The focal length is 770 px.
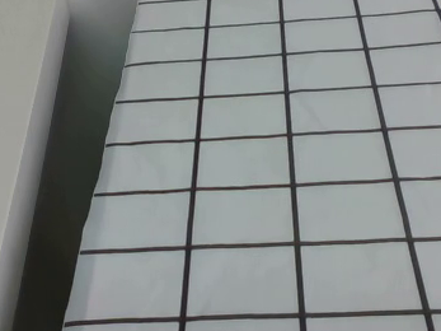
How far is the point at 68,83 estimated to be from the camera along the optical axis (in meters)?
0.60

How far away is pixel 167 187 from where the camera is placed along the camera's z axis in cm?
37.6

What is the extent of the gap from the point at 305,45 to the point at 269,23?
0.114 ft

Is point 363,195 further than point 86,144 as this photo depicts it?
No

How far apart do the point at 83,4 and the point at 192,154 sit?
0.723ft

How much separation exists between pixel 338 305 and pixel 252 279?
38 mm

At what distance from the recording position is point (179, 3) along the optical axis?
51.3cm

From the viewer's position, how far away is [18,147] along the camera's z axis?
16.33 inches

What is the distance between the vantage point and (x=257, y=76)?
1.438ft

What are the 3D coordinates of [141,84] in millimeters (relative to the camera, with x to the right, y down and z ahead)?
(-46, -47, 443)

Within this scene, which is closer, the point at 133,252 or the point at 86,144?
the point at 133,252

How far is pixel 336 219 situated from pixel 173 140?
100mm

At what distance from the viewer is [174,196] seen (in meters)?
0.37

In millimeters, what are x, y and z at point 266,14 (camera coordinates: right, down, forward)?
(29, -96, 490)

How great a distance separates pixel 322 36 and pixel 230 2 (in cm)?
7.6

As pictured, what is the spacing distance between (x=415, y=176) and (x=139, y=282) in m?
0.14

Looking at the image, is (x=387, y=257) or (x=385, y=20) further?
(x=385, y=20)

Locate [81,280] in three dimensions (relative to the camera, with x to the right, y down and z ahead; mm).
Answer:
(-61, 50, 334)

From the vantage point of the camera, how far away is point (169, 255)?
34.3 centimetres

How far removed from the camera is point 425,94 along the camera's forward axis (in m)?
0.41

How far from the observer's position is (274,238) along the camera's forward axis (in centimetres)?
34.6
